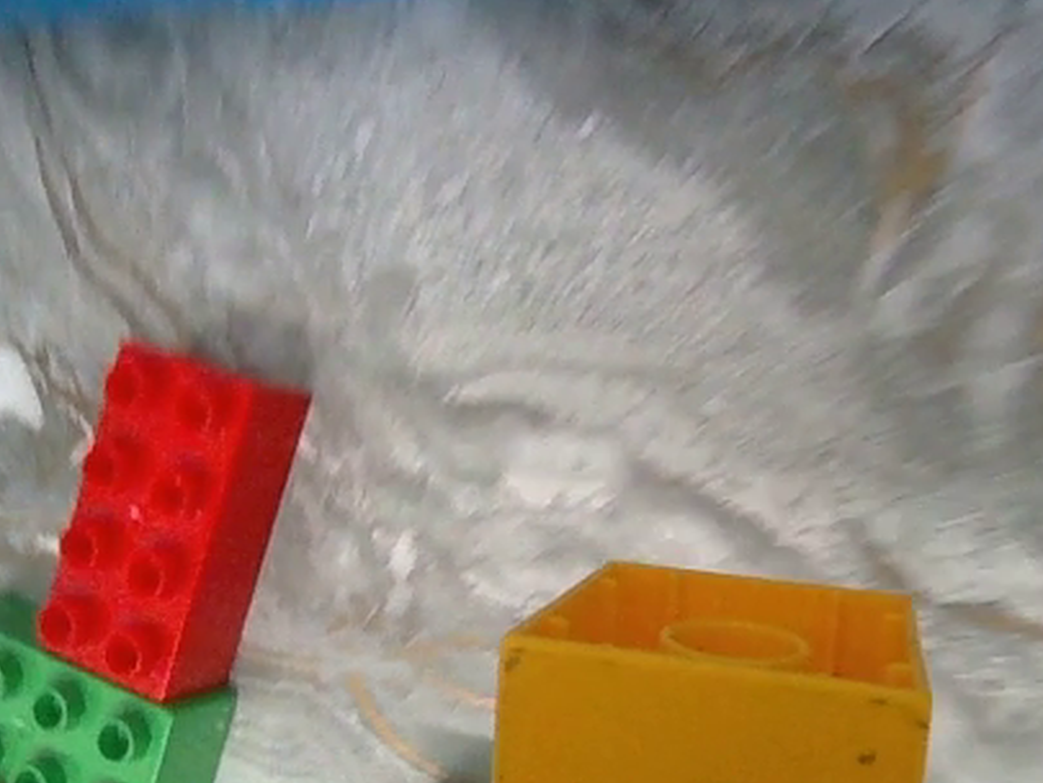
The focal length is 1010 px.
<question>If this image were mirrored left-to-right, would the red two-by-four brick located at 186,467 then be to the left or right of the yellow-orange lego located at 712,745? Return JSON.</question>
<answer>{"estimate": "right"}</answer>
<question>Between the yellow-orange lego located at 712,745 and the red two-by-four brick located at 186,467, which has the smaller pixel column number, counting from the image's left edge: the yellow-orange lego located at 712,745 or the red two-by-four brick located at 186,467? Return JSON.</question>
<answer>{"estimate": "the red two-by-four brick"}</answer>
